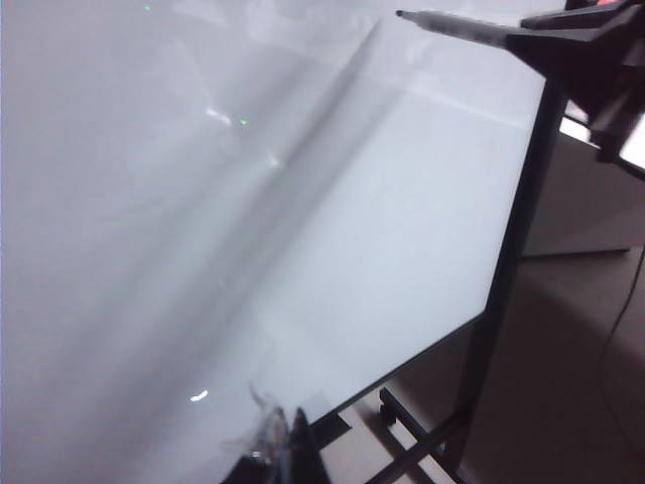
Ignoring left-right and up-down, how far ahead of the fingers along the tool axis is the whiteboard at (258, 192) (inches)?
about 11.2 in
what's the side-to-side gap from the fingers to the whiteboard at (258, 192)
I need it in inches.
left by 2.1 in
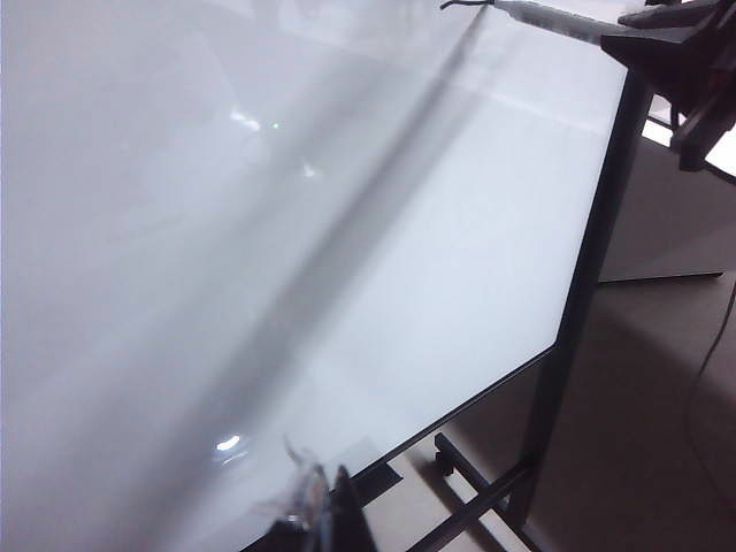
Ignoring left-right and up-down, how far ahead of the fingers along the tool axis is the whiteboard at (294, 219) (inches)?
about 11.1 in
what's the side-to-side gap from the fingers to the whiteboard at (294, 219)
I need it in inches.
left by 2.1 in
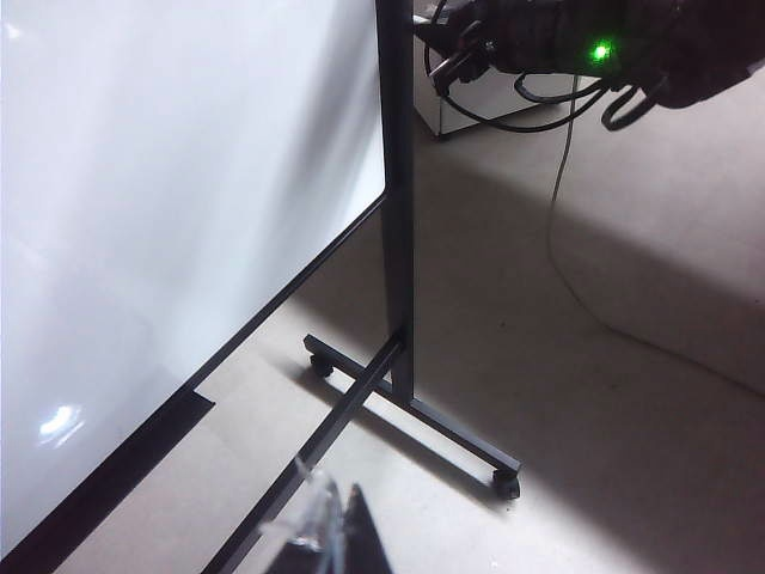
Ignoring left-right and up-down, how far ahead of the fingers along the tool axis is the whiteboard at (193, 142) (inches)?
about 12.4 in
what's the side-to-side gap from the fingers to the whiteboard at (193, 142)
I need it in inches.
left by 5.2 in
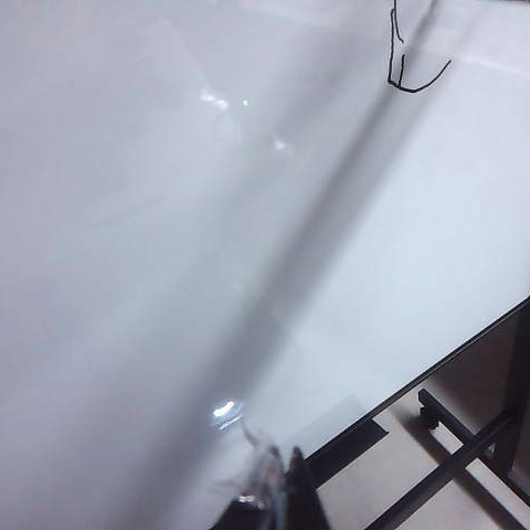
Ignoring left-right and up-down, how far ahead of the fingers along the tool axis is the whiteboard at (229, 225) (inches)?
about 10.6 in
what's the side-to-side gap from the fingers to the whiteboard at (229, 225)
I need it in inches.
left by 2.7 in
